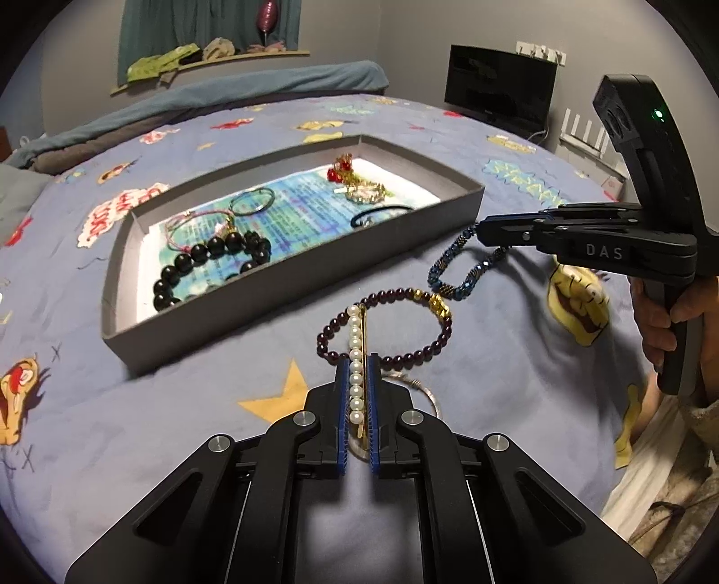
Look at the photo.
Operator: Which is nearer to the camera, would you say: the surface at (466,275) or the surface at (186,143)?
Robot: The surface at (466,275), I think.
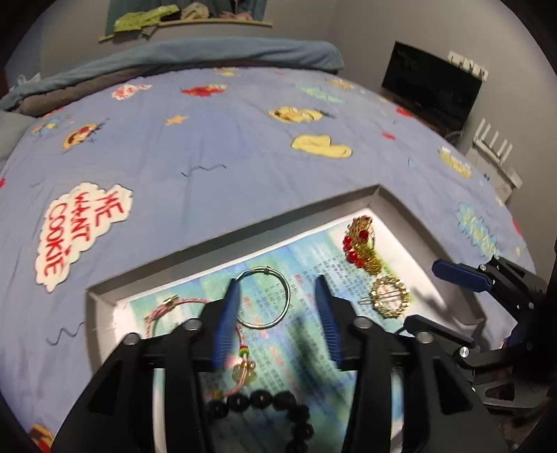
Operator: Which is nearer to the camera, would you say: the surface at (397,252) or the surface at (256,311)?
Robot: The surface at (256,311), I think.
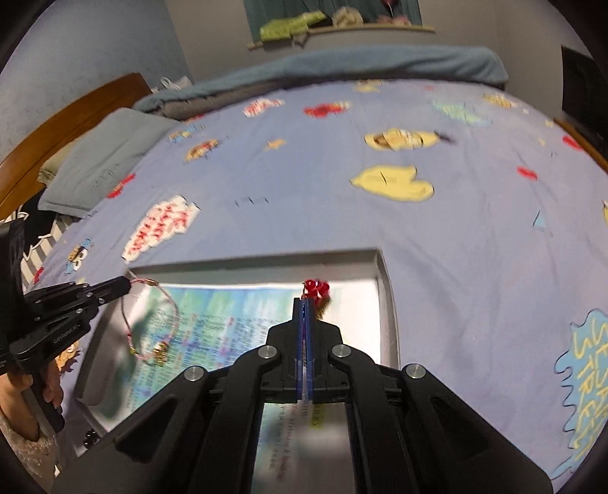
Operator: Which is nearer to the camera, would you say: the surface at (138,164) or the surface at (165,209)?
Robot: The surface at (165,209), I think.
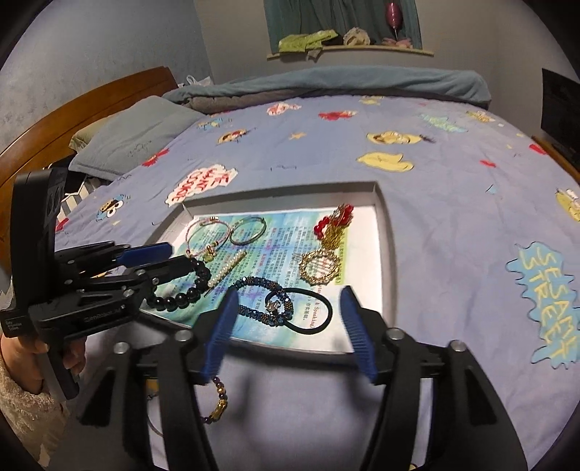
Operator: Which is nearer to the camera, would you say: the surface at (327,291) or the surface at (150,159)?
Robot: The surface at (327,291), I think.
